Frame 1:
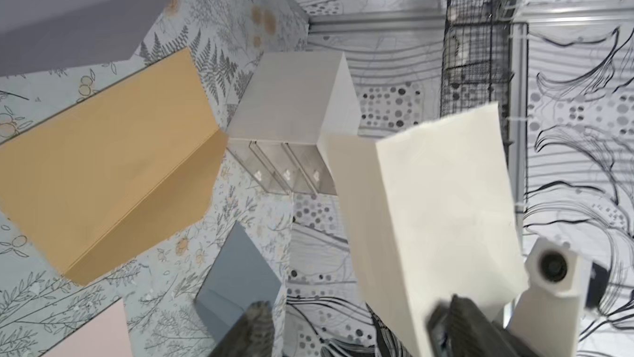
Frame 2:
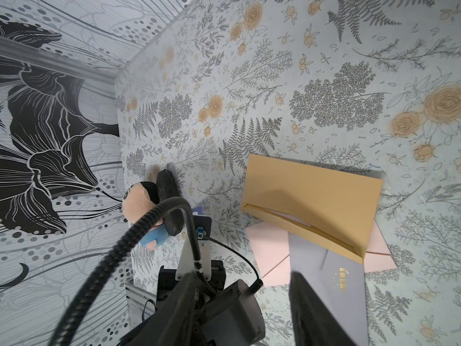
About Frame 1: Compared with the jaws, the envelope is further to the left in the image.
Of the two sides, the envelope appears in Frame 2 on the right.
